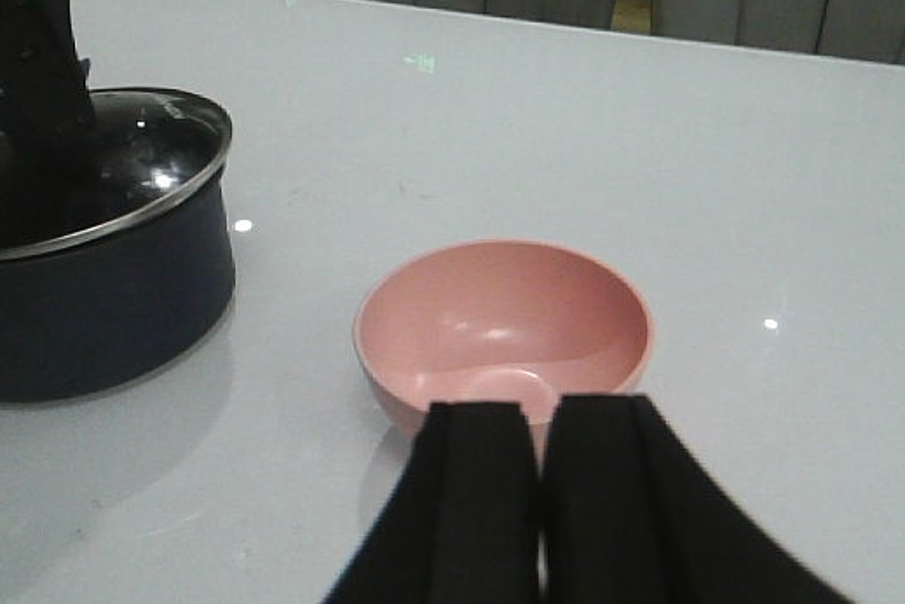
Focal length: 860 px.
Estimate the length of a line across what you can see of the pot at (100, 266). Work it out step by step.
True size ≈ 16.0 cm
Opposite edges: (101, 91), (101, 388)
Size in the image = 388 - 91 = 297 px
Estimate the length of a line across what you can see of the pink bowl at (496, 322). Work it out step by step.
True size ≈ 13.1 cm
Opposite edges: (354, 338), (651, 338)
Size in the image = 651 - 354 = 297 px
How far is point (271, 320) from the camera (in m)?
0.478
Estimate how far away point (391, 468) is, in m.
0.388
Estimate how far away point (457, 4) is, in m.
1.364
